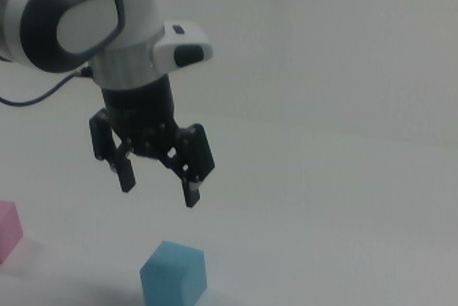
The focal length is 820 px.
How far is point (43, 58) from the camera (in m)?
0.746
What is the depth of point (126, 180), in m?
0.981
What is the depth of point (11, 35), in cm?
74.1
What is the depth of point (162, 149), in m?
0.904
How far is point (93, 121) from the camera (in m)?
0.940
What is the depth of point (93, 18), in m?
0.751
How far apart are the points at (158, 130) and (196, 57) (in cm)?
9.3
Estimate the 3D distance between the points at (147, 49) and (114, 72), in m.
0.042
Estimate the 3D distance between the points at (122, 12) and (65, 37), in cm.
7.5
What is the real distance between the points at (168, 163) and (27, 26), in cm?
25.0
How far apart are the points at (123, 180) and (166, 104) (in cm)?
13.9
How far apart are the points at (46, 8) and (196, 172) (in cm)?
26.6
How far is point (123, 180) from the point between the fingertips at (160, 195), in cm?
4.7
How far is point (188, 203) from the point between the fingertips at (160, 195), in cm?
4.9
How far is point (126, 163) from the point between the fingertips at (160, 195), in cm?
5.6
